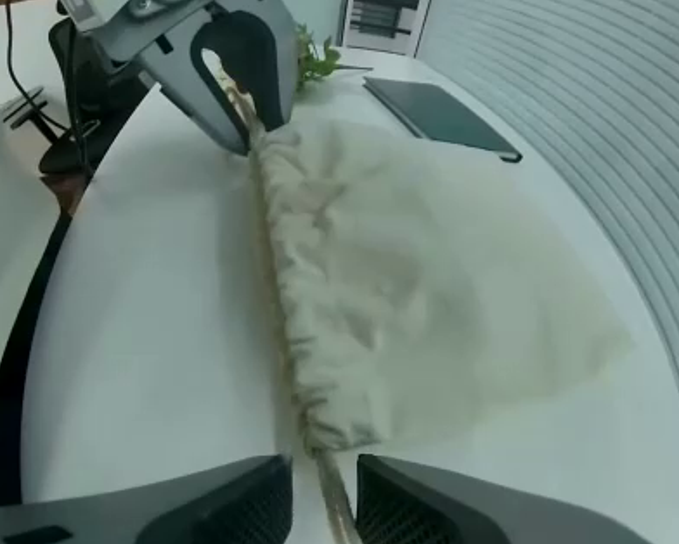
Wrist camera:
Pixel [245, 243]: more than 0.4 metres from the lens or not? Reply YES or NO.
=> NO
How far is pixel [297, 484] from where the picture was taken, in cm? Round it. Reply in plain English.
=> In camera coordinates, pixel [297, 484] has a depth of 9 centimetres.
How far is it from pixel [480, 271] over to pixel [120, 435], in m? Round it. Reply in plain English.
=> The actual distance between pixel [480, 271] and pixel [120, 435] is close to 0.24 metres.
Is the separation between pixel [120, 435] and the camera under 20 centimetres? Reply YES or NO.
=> YES
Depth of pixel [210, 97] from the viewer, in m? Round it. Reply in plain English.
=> Pixel [210, 97] appears at a camera distance of 0.15 metres.
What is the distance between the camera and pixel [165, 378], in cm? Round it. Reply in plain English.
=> Seen from the camera, pixel [165, 378] lies at a depth of 11 centimetres.
